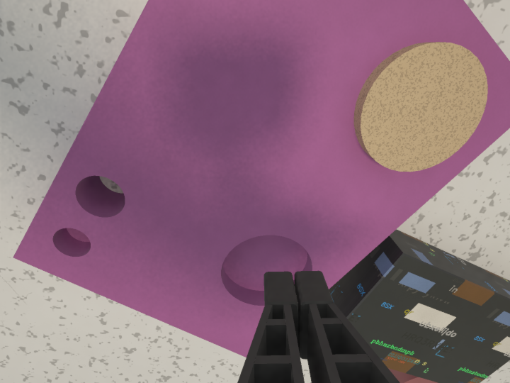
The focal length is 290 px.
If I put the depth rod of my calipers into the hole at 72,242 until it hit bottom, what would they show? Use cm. 1.3 centimeters
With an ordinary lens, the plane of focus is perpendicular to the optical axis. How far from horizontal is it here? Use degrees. 27 degrees
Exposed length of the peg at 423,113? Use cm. 0.8 centimeters
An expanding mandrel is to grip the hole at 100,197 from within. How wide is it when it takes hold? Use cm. 2.2 centimeters
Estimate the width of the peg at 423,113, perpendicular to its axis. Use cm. 5.2 centimeters
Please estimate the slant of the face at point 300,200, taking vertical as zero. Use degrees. 90 degrees
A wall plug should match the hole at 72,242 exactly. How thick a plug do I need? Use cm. 1.8 centimeters
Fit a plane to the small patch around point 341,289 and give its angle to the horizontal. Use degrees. 90 degrees
